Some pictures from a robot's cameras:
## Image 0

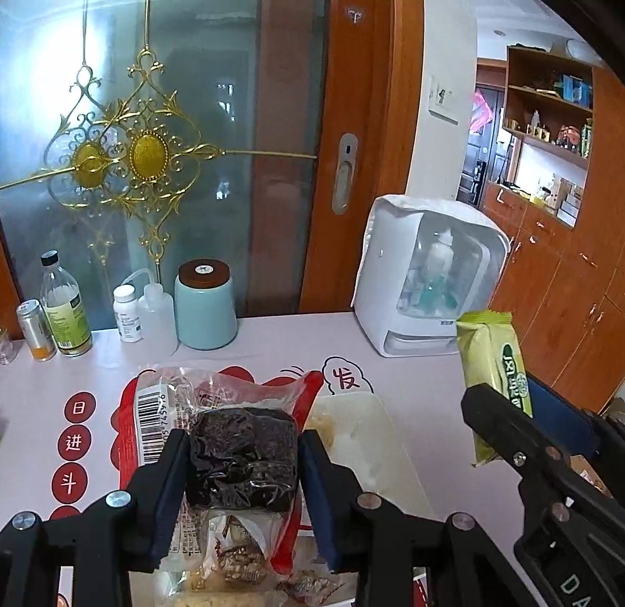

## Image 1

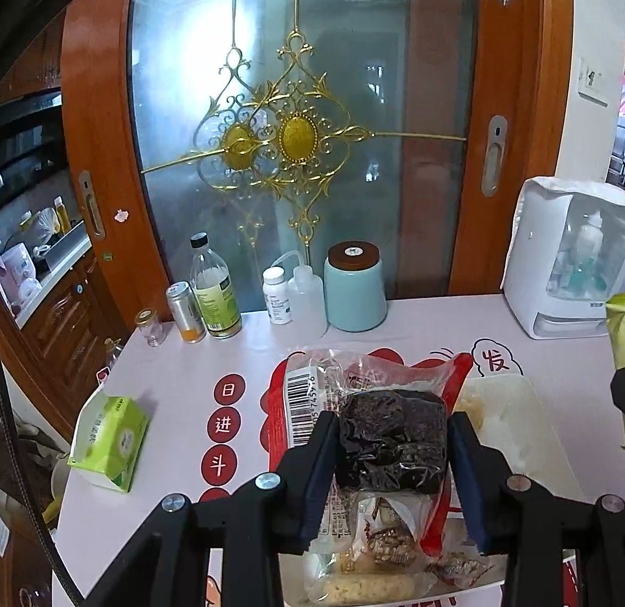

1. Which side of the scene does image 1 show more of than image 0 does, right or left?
Left
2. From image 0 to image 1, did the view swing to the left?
Yes
